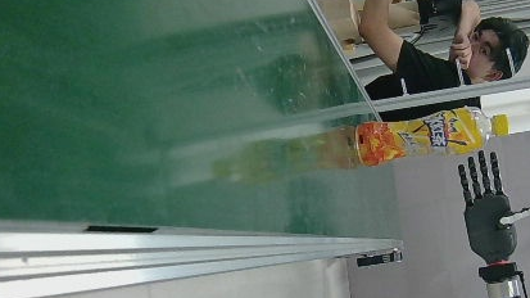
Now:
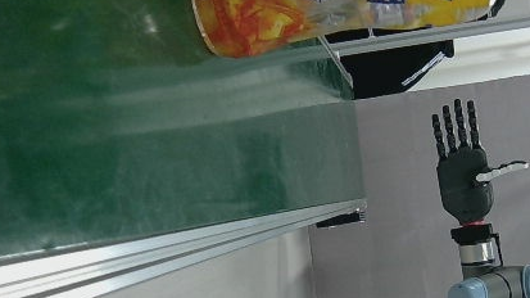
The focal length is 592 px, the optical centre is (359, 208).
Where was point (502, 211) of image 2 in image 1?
[527, 253]
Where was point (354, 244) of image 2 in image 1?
[390, 285]
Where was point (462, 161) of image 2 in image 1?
[487, 206]
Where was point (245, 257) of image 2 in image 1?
[297, 290]
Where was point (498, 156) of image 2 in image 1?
[520, 200]
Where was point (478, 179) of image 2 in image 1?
[502, 222]
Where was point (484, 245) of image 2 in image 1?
[510, 283]
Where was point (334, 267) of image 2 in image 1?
out of view
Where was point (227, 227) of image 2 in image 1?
[316, 239]
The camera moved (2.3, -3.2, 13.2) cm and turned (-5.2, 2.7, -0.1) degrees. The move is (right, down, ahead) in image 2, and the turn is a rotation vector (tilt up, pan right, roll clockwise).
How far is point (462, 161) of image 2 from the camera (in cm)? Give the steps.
Same point in image 1: (487, 206)
Lens distortion: small
Corrected for the turn = (487, 206) rotated by (5.2, -2.7, 0.1) degrees = (459, 153)
Shift in y = 153 − 161 = -8 px, too small to triangulate
Depth ≈ 118.1 cm
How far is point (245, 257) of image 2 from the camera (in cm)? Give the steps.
Same point in image 1: (297, 290)
Lens distortion: small
Corrected for the turn = (297, 290) rotated by (5.2, -2.7, 0.1) degrees = (269, 236)
Shift in x = 269 − 245 = 24 px
Pixels from centre = 269 − 359 = -90 px
Depth = (focal length × move right − pixels from centre × move ahead) ÷ shift = (592 × 2.3 − (-90) × 13.2) ÷ 24 = (1361.6 − (-1188)) ÷ 24 = 2549.6 ÷ 24 = 106.2 cm
